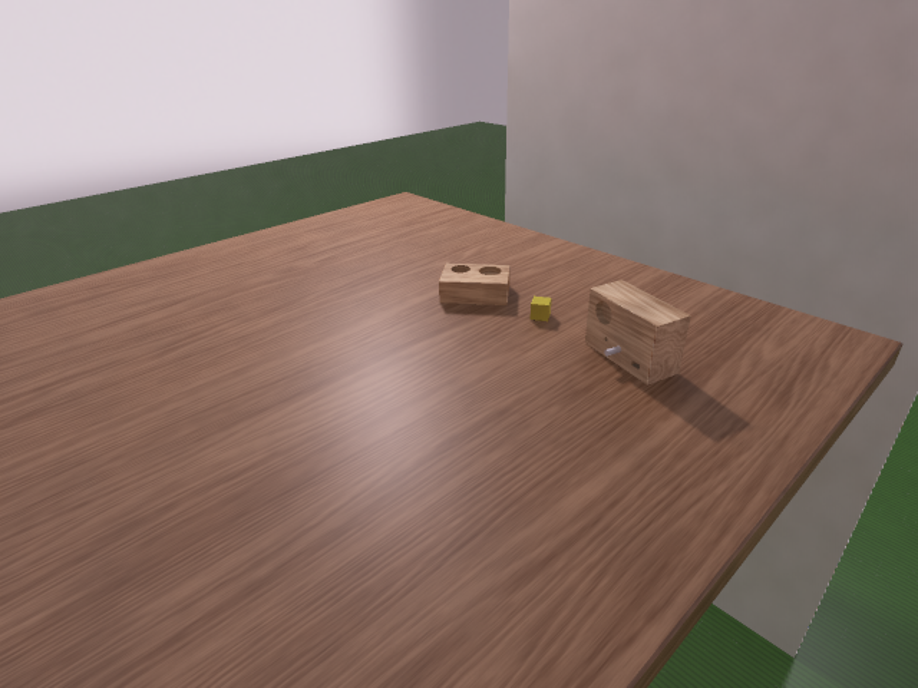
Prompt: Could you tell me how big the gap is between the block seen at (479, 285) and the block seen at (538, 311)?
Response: 3.3 centimetres.

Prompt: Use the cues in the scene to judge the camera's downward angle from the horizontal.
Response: 30 deg.

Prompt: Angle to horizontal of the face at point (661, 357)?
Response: 90 deg.

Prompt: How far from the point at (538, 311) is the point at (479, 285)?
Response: 7.7 centimetres.

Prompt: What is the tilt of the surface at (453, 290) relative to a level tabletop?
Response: 89 deg.

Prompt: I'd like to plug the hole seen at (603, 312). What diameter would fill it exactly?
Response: 2.3 centimetres.

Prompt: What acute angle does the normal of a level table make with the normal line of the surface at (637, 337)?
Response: 90 deg.

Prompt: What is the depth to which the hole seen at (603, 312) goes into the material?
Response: 0.8 centimetres.

